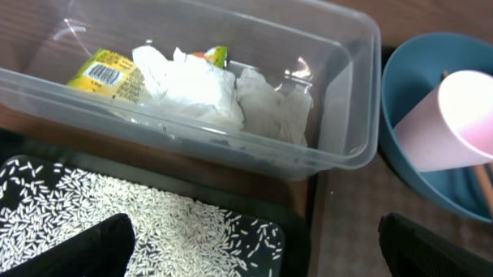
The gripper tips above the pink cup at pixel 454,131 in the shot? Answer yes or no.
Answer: No.
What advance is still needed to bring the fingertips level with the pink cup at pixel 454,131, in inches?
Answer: It's 4.0 in.
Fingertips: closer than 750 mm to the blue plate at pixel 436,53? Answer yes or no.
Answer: Yes.
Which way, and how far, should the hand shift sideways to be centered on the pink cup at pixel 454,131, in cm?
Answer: 14.6 cm right, approximately.
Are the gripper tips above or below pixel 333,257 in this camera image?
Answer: The gripper tips appear above pixel 333,257 in the camera image.
